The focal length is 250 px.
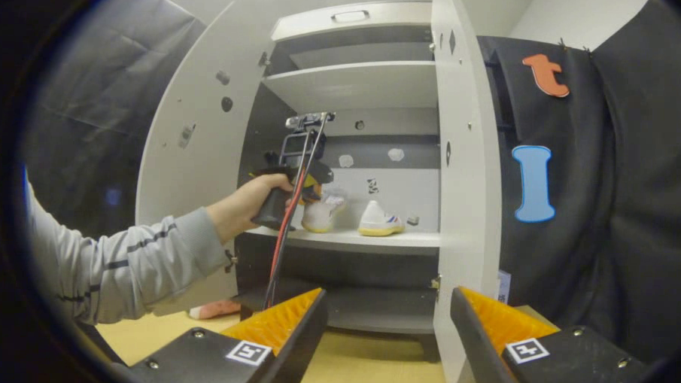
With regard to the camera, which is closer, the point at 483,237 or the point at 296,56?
the point at 483,237

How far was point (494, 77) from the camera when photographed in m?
0.752

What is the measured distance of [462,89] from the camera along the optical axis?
23.4cm

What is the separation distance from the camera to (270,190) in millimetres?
386

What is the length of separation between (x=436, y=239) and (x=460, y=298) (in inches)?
13.37

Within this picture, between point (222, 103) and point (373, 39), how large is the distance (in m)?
0.474

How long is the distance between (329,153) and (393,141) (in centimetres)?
21.8

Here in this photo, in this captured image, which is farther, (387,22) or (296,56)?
(296,56)

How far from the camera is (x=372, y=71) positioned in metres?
0.553

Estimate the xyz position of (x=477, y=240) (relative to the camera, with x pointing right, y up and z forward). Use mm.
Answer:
(120, -51, 186)

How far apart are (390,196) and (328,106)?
0.409 metres

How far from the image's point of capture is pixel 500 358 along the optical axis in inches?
2.15

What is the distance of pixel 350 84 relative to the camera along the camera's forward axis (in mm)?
631

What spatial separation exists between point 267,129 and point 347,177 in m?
0.310

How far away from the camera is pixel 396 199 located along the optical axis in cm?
73.3

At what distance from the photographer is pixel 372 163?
76.8 centimetres

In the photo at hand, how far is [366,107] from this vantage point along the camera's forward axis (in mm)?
787

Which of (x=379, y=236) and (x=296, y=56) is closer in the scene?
(x=379, y=236)

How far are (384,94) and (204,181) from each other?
0.563 m

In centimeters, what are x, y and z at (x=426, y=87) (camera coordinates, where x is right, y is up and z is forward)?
(23.1, 33.9, 59.7)

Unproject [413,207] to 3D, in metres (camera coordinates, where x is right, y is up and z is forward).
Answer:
(0.223, -0.056, 0.713)

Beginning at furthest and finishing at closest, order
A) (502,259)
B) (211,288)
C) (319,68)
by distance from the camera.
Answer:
(502,259) → (319,68) → (211,288)

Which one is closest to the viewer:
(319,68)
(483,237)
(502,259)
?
(483,237)
